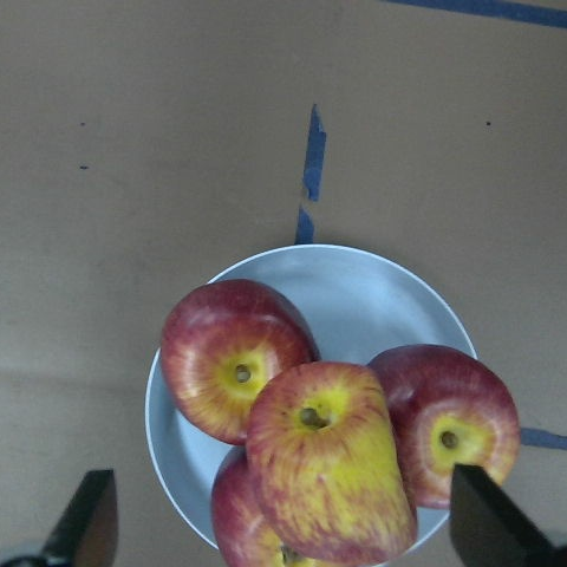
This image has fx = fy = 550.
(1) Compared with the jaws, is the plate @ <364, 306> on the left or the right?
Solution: Right, that's it.
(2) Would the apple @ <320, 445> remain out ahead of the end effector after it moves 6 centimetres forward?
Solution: No.
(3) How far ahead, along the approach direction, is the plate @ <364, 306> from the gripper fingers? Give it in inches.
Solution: Approx. 5.8 inches.
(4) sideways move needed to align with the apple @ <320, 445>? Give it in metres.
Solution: 0.015 metres to the right.
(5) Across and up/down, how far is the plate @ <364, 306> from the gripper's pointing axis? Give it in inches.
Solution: The gripper should go 2.2 inches to the right and 1.3 inches up.
